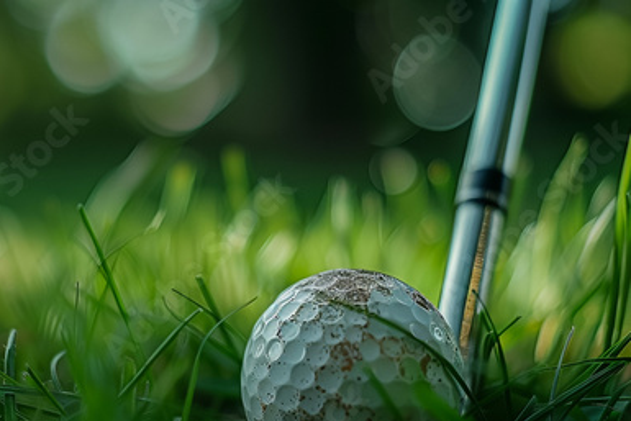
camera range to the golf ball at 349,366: 26.9 centimetres
